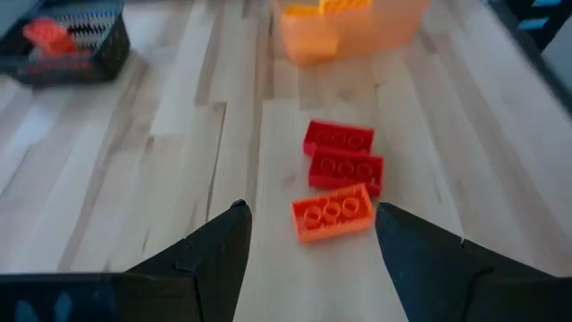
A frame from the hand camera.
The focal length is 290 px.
From this photo, how wide is the orange-red studded block located at 331,215? Give it in mm. Digits only.
35
From the image, estimate how long the orange-red studded block located at 331,215 really is. Give it in mm. Digits only.
65
For this image, determine the depth of the orange-red studded block located at 331,215. Give it in mm. Digits only.
240
Report the depth value at the translucent orange tray located at 324,36. Give it in mm. Digits only.
341
Distance of the black basket located at 92,21 from the lens? Give it in mm. Digits only.
412
